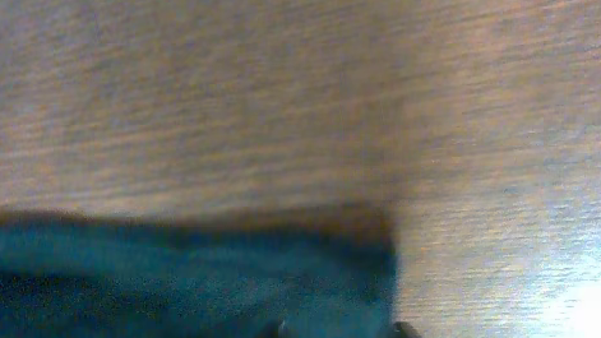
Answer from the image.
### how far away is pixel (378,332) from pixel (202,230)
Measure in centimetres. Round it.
7 cm

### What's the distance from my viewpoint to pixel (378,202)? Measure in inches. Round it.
5 in

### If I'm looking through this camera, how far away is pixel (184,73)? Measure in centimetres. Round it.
13 cm

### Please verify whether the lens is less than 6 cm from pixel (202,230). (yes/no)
no

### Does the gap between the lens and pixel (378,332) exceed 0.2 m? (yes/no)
no

